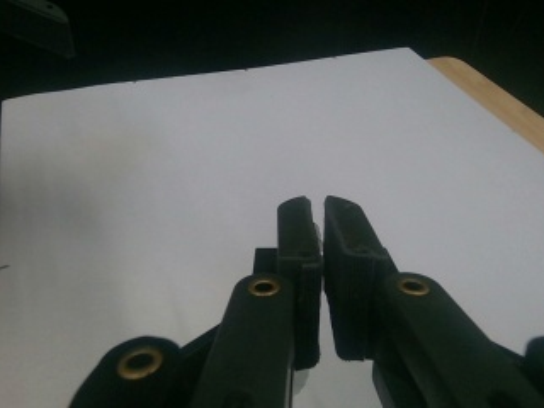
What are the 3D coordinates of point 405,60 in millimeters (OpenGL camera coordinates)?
(186, 200, -510)

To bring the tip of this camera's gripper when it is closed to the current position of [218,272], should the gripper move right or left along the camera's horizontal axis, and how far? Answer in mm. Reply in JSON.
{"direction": "left", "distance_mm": 48}

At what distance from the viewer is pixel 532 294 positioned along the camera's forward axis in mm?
270

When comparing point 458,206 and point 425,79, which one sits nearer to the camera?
point 458,206

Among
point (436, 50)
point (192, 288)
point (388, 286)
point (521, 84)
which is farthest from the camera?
point (521, 84)

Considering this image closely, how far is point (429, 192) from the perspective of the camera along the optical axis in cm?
33.5

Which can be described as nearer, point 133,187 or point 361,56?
point 133,187

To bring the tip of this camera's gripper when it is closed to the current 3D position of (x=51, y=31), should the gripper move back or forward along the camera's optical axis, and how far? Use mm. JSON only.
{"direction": "forward", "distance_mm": 81}

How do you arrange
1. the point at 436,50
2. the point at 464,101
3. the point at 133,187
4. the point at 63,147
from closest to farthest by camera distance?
the point at 133,187, the point at 63,147, the point at 464,101, the point at 436,50

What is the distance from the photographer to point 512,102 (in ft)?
1.625

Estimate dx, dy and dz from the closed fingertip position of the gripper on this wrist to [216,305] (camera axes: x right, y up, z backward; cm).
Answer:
(-4.7, -6.0, -13.2)

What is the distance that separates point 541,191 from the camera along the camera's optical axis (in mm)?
348

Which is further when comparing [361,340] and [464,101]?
[464,101]

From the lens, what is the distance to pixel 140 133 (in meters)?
0.355

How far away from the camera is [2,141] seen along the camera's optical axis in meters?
0.331

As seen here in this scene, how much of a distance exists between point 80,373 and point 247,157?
0.699 ft

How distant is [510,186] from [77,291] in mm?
380

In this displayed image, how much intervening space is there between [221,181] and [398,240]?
15.6cm

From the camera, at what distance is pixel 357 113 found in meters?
0.413

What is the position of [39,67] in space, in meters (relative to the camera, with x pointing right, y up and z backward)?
(-0.530, 0.313, -0.845)

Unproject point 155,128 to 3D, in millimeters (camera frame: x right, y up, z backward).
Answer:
(-114, 74, -363)

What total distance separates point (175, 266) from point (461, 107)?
14.90 inches

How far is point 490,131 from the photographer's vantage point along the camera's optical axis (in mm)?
408

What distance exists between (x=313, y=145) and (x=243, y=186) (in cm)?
9.1

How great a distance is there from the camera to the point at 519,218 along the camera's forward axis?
322 millimetres

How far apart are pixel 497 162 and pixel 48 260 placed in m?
0.411

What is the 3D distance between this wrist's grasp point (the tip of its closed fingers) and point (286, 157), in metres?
0.244
